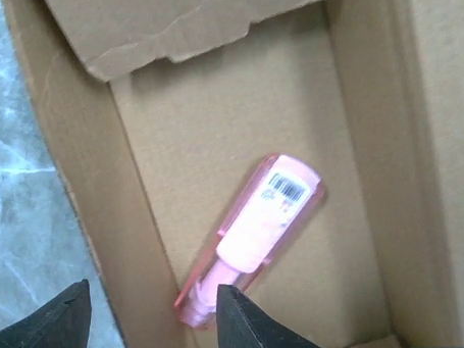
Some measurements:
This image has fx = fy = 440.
### Operator question: is the pink translucent tube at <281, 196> on the right of the gripper? Return a boolean.
True

### Operator question: is the box at <425, 96> on the right of the gripper? Return a boolean.
True

### How far ahead of the fingertips is the box at <425, 96>, measured along the gripper's pointing direction?
2.6 centimetres

